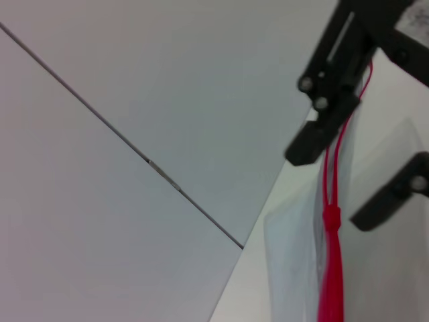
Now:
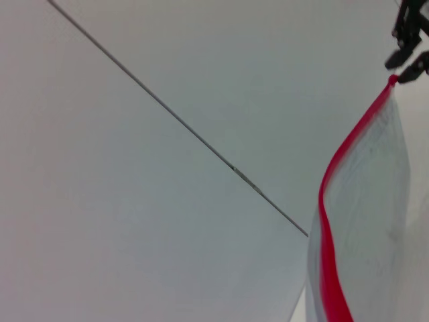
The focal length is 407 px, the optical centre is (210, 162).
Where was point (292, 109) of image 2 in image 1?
[219, 100]
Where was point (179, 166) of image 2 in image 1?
[81, 156]
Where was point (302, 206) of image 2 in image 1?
[225, 205]
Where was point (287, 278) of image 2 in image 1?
[204, 282]
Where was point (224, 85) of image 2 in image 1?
[140, 67]
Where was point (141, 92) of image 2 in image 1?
[33, 66]
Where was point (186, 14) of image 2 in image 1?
out of view
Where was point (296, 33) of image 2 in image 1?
[226, 17]
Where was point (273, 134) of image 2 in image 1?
[196, 125]
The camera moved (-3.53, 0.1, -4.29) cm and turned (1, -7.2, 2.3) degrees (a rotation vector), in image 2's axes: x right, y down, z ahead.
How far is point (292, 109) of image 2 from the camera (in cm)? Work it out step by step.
Match in image 1: (219, 100)
Lens distortion: small
Corrected for the turn = (219, 100) rotated by (-1, 7.2, -2.3) degrees = (268, 105)
Parallax in x = 268 - 292 = -24 px
Pixels from centre = 268 - 210 = 58 px
Depth = (focal length · move right - pixels from centre · move ahead) / parallax = (407 · (-3.53) - 58 · (-4.29)) / (-24) = (-1436.71 - (-248.82)) / (-24) = -1187.89 / (-24) = 49.5 cm
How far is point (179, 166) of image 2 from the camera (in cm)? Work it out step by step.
Match in image 1: (81, 156)
Lens distortion: small
Corrected for the turn = (81, 156) rotated by (-1, 7.2, -2.3) degrees = (135, 167)
Parallax in x = 135 - 179 = -44 px
Pixels from centre = 135 - 210 = -75 px
Depth = (focal length · move right - pixels from centre · move ahead) / parallax = (407 · (-3.53) - (-75) · (-4.29)) / (-44) = (-1436.71 - 321.75) / (-44) = -1758.46 / (-44) = 40.0 cm
